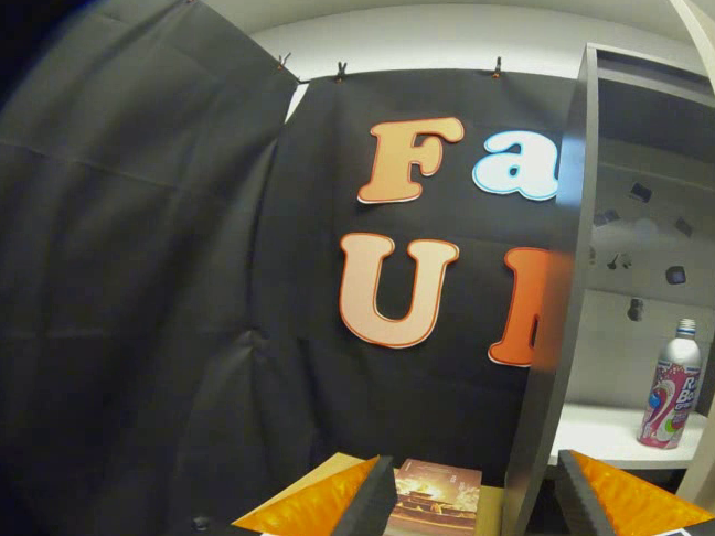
**Question:** distance camera the spot at pixel (x=648, y=197)
In millimeters, please.
**Answer:** ~498 mm

**Question:** Find which of the spot at pixel (x=287, y=255) and the white shelf at (x=611, y=436) lies farther from the camera.
**Answer:** The spot at pixel (x=287, y=255)

**Question:** In terms of distance from the camera, by what margin does the spot at pixel (x=211, y=157) exceed the spot at pixel (x=341, y=493) in millimeters?
**Answer:** ~758 mm

**Question:** How far into the scene is the cabinet at (x=564, y=318), counting from the camera in millimeters?
**Answer:** ~314 mm

**Question:** what depth is the spot at pixel (x=210, y=126) at
In millimeters, please.
**Answer:** ~847 mm

**Question:** What distance is the spot at pixel (x=375, y=171) from the camera at in millimeters?
**Answer:** ~950 mm

**Question:** Say the depth of the spot at pixel (x=505, y=463). In millimeters, please.
**Answer:** ~654 mm

**Question:** Estimate, in the real 3D scene, the distance from the white shelf at (x=611, y=436) to the cabinet at (x=564, y=318). In millimeters, please.
**Answer:** ~239 mm

